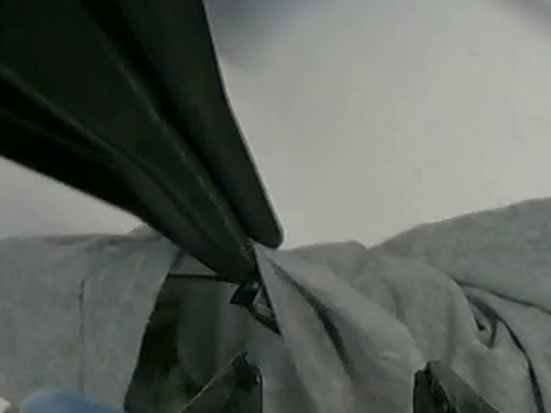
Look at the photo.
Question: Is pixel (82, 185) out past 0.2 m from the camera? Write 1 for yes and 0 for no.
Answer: 0

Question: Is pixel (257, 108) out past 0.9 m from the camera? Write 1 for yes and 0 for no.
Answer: 0

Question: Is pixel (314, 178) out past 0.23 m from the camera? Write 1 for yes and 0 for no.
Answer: 1

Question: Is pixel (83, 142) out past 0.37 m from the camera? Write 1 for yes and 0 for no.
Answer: 0

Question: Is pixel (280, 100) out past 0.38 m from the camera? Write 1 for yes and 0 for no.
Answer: 1

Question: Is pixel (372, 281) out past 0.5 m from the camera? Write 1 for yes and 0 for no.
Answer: 0

